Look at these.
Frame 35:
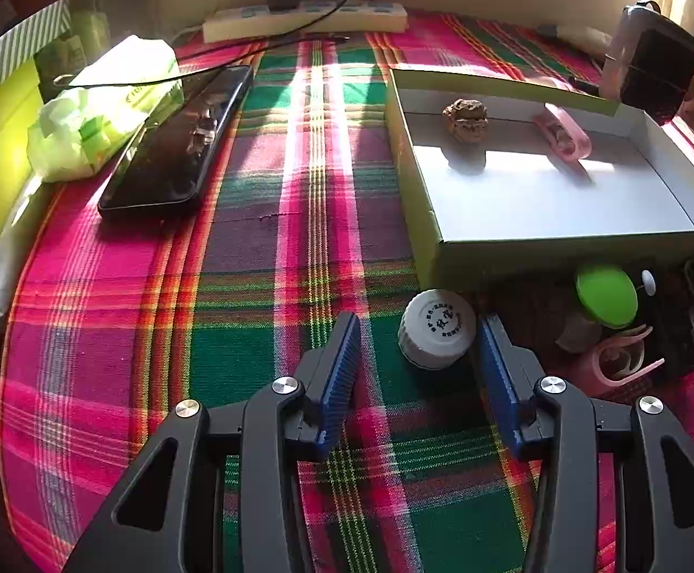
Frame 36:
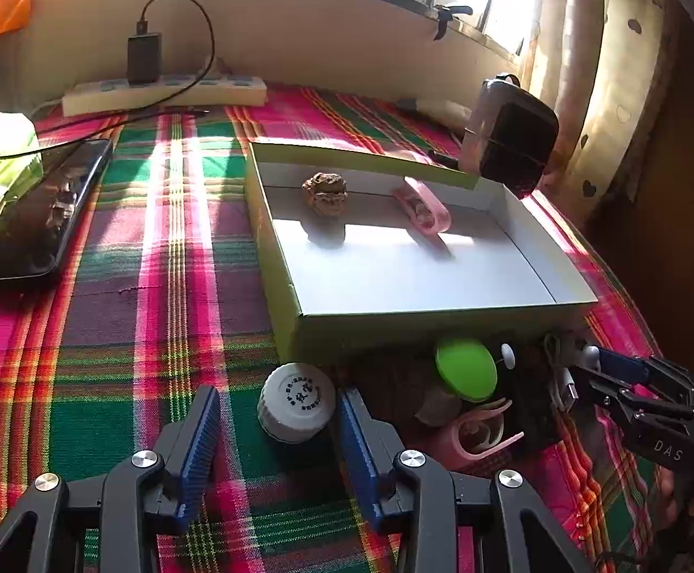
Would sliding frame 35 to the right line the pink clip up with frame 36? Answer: no
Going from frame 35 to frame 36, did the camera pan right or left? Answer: right
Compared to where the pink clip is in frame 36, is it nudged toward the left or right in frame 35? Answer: right
